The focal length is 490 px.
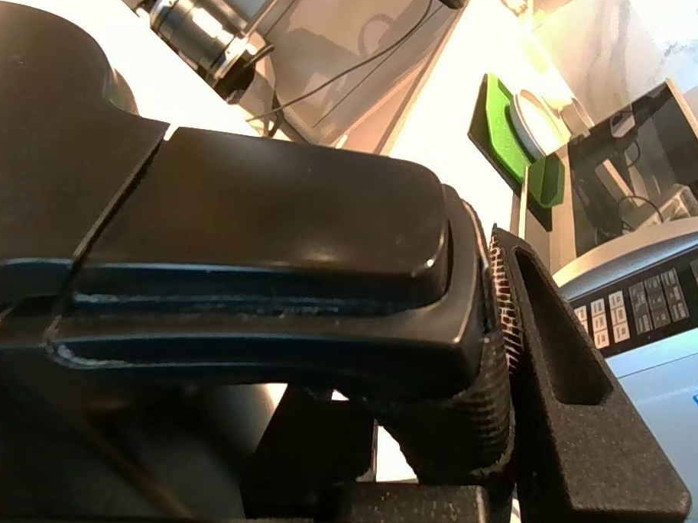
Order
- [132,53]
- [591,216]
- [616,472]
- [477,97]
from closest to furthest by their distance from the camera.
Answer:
[616,472] → [132,53] → [591,216] → [477,97]

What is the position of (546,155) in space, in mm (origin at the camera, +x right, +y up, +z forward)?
(382, 205, 919)

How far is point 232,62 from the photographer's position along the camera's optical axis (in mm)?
1174

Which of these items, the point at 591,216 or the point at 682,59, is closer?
the point at 591,216

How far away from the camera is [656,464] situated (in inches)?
2.59

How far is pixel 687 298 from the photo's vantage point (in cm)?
43.1

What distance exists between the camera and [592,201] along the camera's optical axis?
0.681m

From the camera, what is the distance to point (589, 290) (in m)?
0.538

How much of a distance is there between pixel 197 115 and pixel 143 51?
0.066 metres

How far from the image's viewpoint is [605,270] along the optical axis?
0.519 metres

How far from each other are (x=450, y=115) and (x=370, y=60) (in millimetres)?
707

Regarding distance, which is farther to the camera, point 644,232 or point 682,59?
point 682,59

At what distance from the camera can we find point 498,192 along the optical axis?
793mm

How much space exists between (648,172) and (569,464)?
2.175 feet

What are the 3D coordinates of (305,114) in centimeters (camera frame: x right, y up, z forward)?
(-13.2, 46.3, 158.8)

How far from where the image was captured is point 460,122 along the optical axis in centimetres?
81.2

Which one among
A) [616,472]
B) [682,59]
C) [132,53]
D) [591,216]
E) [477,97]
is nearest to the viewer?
[616,472]

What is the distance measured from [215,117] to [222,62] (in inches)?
31.35

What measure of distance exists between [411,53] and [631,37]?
0.625m

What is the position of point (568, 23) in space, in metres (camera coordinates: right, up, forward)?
(0.621, 0.676, 1.338)

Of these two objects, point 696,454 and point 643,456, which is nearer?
point 643,456

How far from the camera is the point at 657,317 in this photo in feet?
1.452
